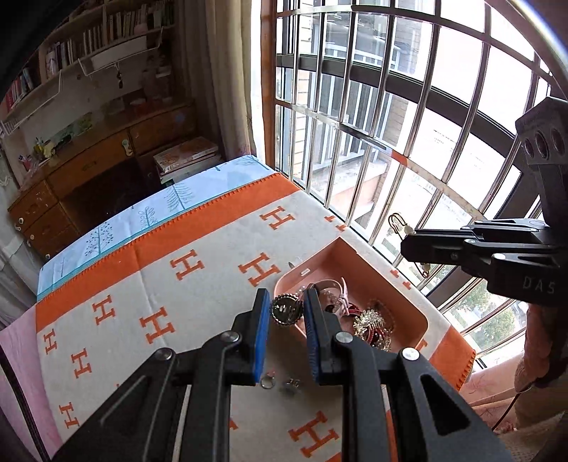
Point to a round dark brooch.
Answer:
(286, 310)

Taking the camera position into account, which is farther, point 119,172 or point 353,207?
point 119,172

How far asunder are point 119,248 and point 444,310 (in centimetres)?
87.9

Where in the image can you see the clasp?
[398,224]

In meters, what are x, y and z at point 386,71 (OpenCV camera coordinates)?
(0.256, -0.416, 0.369)

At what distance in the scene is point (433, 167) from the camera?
0.41 metres

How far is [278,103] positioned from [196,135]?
45.7 cm

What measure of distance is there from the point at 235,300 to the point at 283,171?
2.769 feet

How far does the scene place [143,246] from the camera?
1.116 ft

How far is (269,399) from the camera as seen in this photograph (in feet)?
0.67

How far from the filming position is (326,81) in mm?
549

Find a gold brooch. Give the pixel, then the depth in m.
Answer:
(369, 320), 0.239 m

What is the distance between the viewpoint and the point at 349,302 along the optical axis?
279 millimetres

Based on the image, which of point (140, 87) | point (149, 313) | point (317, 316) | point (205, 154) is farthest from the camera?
point (140, 87)

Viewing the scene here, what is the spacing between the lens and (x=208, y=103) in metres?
0.78

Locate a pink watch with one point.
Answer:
(339, 288)

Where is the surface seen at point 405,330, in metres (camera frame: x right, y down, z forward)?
(0.170, 0.123, 0.248)

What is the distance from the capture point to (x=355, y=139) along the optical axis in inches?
23.93

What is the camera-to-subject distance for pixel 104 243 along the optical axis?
34.4cm

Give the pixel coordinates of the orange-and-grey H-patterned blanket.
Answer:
(199,270)

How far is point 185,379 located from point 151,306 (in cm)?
26.9

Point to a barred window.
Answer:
(391, 124)

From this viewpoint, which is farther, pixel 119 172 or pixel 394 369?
pixel 119 172
